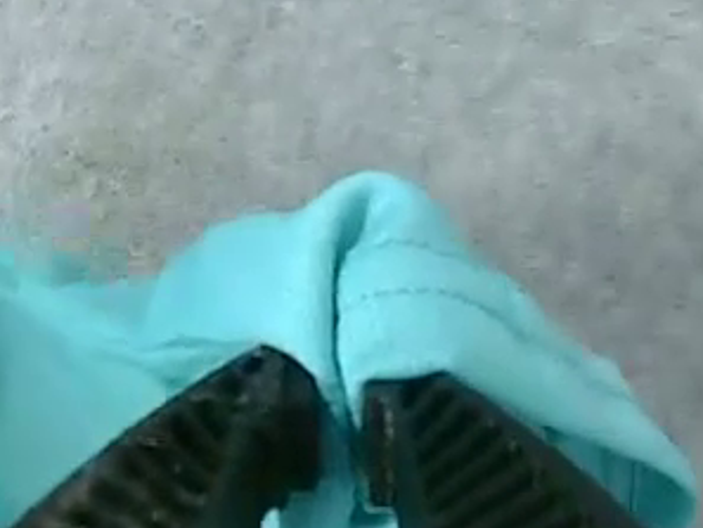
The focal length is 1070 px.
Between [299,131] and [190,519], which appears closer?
[190,519]

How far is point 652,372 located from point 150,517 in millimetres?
217

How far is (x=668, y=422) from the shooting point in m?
0.292

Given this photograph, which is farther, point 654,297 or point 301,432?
point 654,297

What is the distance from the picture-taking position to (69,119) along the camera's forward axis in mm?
350

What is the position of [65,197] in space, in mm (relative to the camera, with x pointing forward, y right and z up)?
(345, -91, 21)

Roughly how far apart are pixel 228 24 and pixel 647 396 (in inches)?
6.80

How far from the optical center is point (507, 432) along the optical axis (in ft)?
0.388

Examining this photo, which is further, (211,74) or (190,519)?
(211,74)

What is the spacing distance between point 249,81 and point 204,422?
9.19 inches

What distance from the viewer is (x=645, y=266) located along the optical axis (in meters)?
0.302

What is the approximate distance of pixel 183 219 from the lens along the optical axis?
33.4 centimetres

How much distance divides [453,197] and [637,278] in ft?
0.189

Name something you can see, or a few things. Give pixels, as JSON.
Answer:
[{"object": "teal shirt", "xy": [394, 259]}]

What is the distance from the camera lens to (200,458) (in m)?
0.113

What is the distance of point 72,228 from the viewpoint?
34.2cm

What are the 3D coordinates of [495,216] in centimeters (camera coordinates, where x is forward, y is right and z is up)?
(31.3, 4.2, 1.4)

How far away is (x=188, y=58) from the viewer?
345mm
